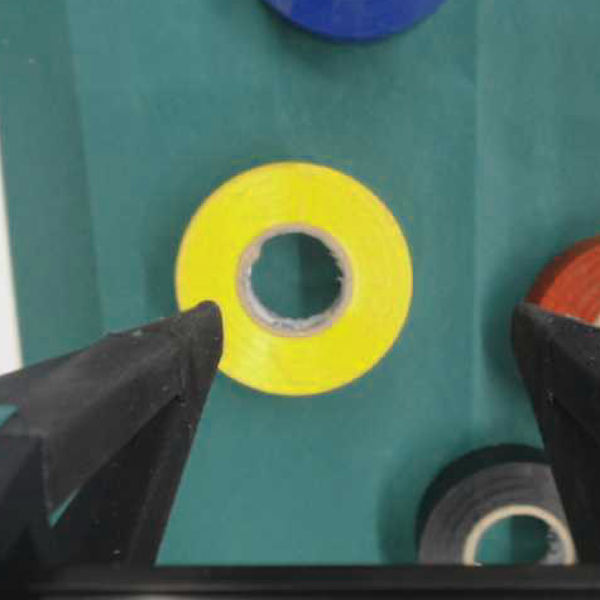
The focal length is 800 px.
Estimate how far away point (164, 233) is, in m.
0.270
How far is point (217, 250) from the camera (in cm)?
25.2
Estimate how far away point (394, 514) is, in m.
0.285
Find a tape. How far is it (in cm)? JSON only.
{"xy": [287, 356], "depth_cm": 25.7}
